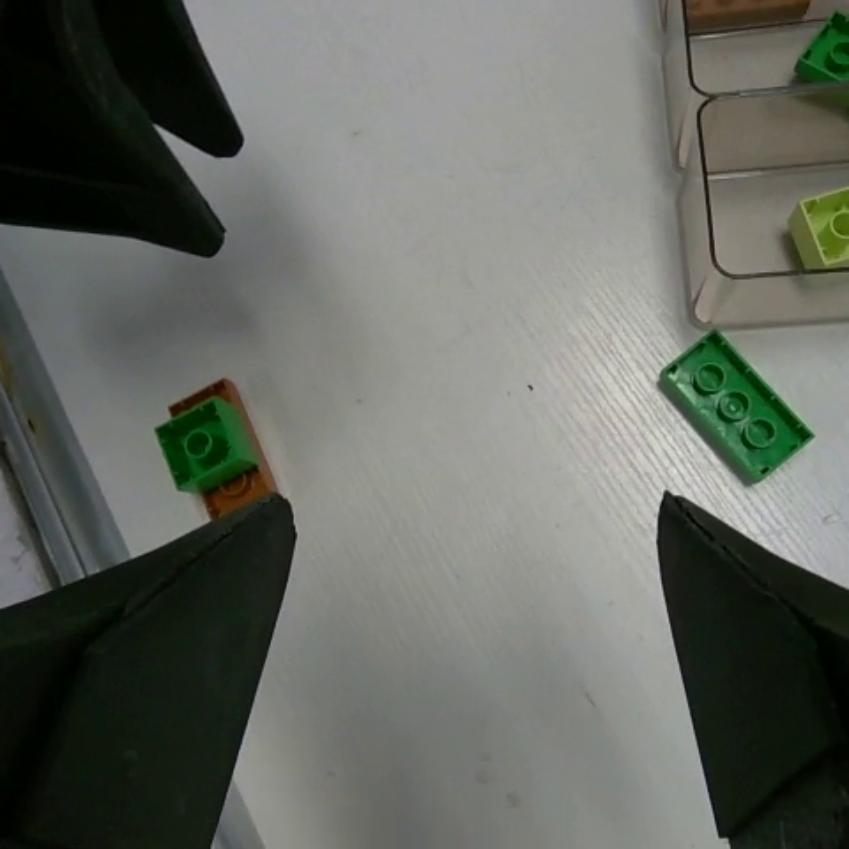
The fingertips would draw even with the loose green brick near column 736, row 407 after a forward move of 12.3 centimetres.
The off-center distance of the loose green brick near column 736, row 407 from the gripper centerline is 10.9 centimetres right.
